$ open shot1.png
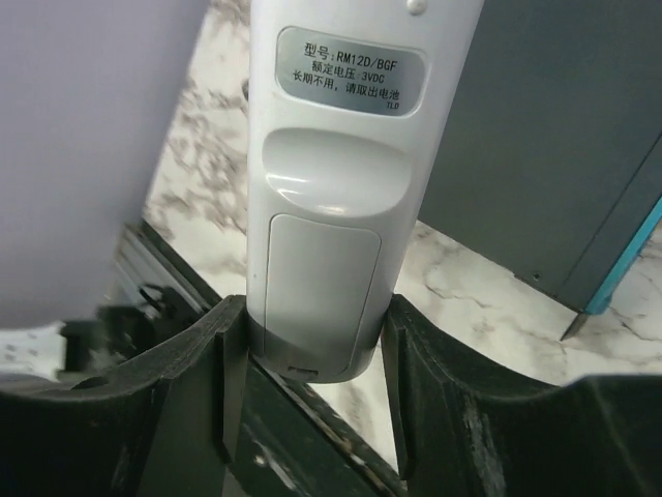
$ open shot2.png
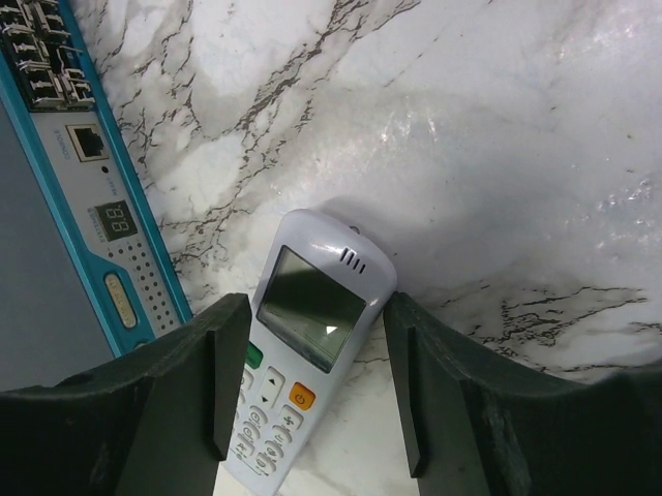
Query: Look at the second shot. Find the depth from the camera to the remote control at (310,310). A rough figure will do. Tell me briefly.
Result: Depth: 14 cm.
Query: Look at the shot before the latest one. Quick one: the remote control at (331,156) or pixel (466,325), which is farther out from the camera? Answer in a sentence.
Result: That's pixel (466,325).
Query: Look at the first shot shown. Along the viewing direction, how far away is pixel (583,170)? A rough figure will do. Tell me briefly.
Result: 23 cm or so.
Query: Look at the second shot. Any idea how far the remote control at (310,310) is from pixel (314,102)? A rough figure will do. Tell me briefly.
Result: Around 7 cm.
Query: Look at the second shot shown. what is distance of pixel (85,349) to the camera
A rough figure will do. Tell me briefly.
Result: Estimated at 18 cm.
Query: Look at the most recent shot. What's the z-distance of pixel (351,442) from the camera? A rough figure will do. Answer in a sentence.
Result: The depth is 18 cm.
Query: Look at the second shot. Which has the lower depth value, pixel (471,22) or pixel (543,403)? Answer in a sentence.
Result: Pixel (543,403) sits closer.
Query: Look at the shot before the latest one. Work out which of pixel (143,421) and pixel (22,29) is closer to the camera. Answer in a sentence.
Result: Pretty sure it's pixel (143,421).
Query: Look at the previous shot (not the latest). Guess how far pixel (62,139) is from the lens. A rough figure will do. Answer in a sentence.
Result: It's roughly 59 cm from the lens.
